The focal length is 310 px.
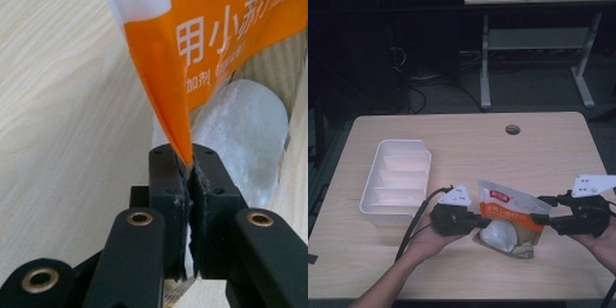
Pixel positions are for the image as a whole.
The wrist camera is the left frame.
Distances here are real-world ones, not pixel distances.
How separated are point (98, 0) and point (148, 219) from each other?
29.9 centimetres

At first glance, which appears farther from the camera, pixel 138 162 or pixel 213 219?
pixel 138 162

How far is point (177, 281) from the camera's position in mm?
87

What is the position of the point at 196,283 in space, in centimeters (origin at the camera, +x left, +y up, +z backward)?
(-2.2, -6.7, -16.1)

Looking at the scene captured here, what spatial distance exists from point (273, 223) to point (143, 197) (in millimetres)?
36

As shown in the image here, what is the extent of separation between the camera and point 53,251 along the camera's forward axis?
159 mm

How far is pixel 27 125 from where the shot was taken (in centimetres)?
20.4

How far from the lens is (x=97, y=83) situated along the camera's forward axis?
0.782 feet

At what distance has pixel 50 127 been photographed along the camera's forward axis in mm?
206

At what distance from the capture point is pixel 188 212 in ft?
0.281

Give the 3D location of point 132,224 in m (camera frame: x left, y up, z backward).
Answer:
(0.005, -0.016, -0.071)

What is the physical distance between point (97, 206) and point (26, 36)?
0.171 m

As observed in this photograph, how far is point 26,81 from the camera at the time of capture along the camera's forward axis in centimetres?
22.8

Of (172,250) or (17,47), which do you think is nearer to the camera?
(172,250)

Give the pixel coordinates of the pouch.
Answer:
[222,58]

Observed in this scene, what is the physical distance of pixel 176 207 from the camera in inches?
3.17

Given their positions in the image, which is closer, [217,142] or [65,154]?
[217,142]

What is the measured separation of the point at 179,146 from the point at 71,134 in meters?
0.133
